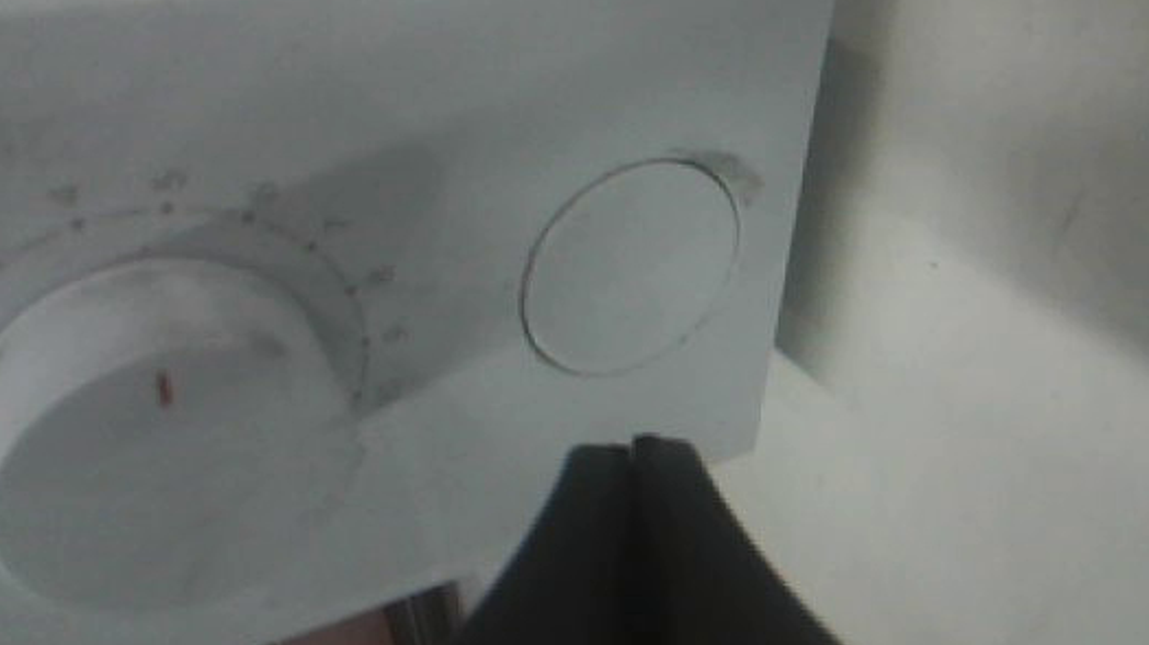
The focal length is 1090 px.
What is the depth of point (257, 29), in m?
0.109
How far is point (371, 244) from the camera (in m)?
0.127
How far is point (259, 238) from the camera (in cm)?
12.0
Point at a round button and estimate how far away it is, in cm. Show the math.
Location: (632, 259)
Endpoints: (543, 355), (719, 180)
Size in the image = sqrt((719 - 543)^2 + (355 - 180)^2) = 248 px
Actual size: about 3.4 cm
Distance = focal length * actual size / size in the image = 1090 * 3.4 / 248 = 14.9 cm
